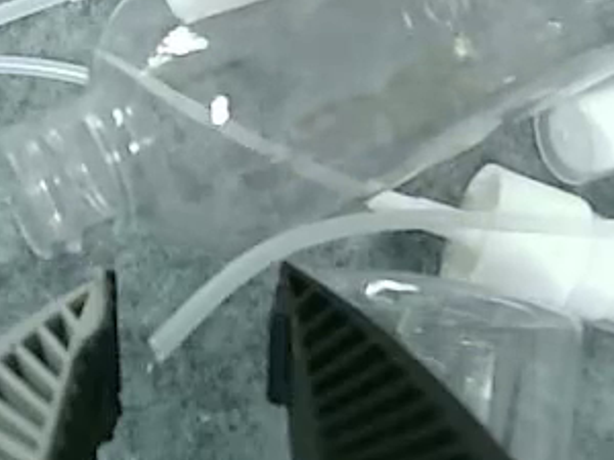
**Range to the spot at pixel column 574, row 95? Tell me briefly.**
17.4 cm.

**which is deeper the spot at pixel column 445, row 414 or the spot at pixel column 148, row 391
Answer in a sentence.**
The spot at pixel column 148, row 391 is farther.

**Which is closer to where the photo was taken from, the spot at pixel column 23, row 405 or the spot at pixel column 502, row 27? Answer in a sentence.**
The spot at pixel column 23, row 405 is the nearer one.

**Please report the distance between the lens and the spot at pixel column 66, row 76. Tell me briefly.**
Roughly 16.8 cm.

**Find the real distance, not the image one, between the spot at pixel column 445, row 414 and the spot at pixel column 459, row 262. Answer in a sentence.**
That's roughly 6.9 cm.

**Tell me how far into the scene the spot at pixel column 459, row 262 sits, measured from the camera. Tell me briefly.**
Around 16.9 cm.

